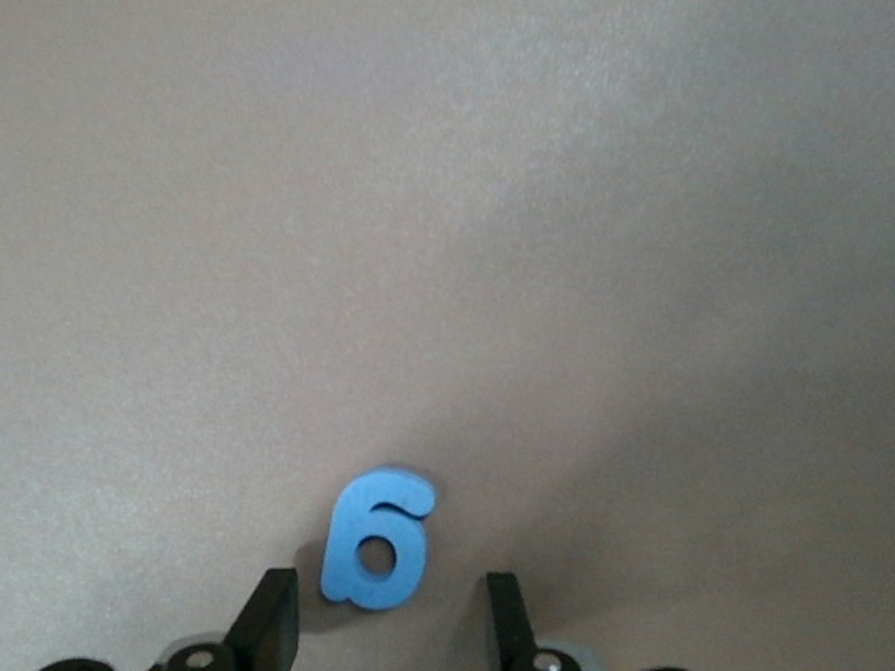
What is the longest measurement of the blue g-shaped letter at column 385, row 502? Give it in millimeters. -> 34 mm
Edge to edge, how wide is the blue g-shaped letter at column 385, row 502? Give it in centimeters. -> 2.3 cm
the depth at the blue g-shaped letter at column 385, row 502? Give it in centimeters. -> 15.4 cm
